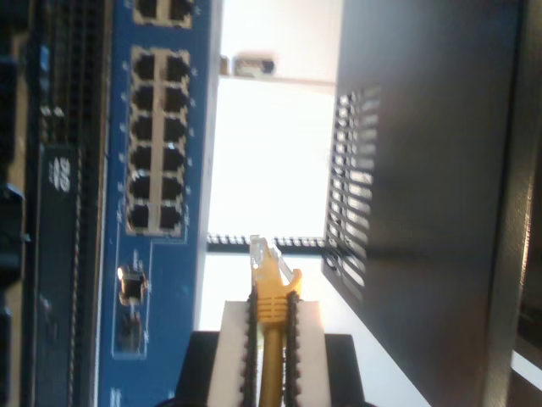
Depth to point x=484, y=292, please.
That's 28.1cm.

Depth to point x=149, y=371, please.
That's 25.8cm.

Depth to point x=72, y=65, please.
That's 22.5cm.

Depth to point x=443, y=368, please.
That's 32.1cm.

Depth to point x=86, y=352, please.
That's 24.4cm.

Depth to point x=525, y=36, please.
That's 27.3cm.

